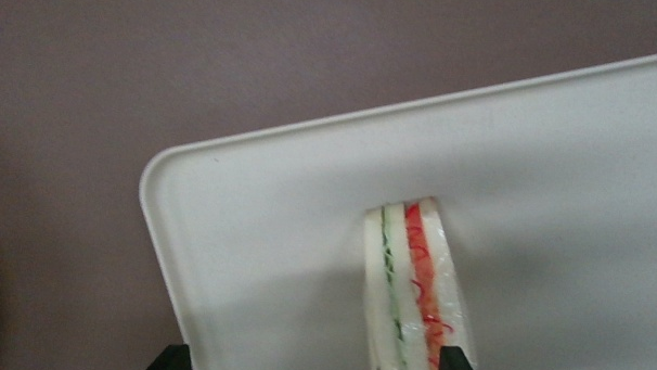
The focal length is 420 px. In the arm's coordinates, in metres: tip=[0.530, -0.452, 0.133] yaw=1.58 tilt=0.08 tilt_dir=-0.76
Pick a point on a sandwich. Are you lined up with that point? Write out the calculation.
Sandwich: at (407, 319)
Where the gripper would land: (340, 251)
Gap right in the image ≈ 0.041 m
Gap up in the image ≈ -0.023 m
Image right, in the arm's axes = (cos(yaw), sin(yaw)) = (cos(1.58), sin(1.58)) = (-0.009, 1.000)
Image up, in the arm's axes = (-sin(yaw), cos(yaw)) = (-1.000, -0.009)
Move = gap right · image right + gap up · image up = 0.041 · (-0.009, 1.000) + (-0.023) · (-1.000, -0.009) = (0.023, 0.041) m
Goal = tip + move = (0.530, -0.452) + (0.023, 0.041) = (0.553, -0.411) m
Length of the move = √(0.023² + 0.041²) = 0.047 m
Lined up (within 0.02 m)? 0.047 ≥ 0.02, so no
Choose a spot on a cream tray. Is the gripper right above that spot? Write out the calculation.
Cream tray: at (271, 221)
Where the gripper would land: (340, 251)
Gap right in the image ≈ -0.047 m
Gap up in the image ≈ 0.021 m
Image right, in the arm's axes = (cos(yaw), sin(yaw)) = (cos(1.58), sin(1.58)) = (-0.009, 1.000)
Image up, in the arm's axes = (-sin(yaw), cos(yaw)) = (-1.000, -0.009)
Move = gap right · image right + gap up · image up = -0.047 · (-0.009, 1.000) + 0.021 · (-1.000, -0.009) = (-0.021, -0.047) m
Goal = tip + move = (0.530, -0.452) + (-0.021, -0.047) = (0.509, -0.499) m
Length of the move = √((-0.021)² + (-0.047)²) = 0.051 m
Lined up (within 0.02 m)? 0.051 ≥ 0.02, so no
